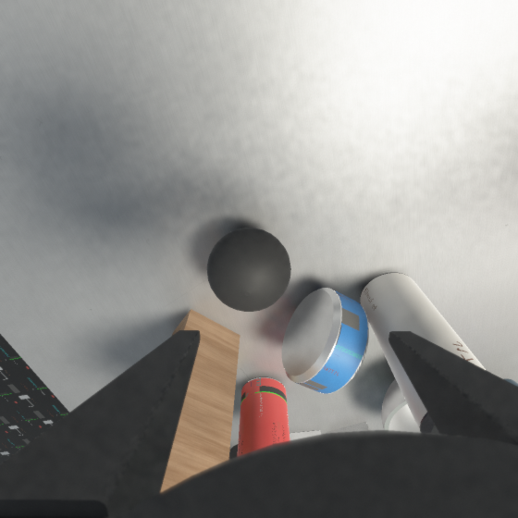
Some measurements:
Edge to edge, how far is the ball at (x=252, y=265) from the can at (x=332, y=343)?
roughly 4 cm

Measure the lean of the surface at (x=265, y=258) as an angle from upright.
roughly 40 degrees

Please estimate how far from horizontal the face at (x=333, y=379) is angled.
roughly 1 degree

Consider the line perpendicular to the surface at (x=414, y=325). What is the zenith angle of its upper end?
roughly 90 degrees

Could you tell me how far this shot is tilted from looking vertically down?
roughly 29 degrees

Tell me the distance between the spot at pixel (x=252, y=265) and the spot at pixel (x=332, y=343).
roughly 8 cm

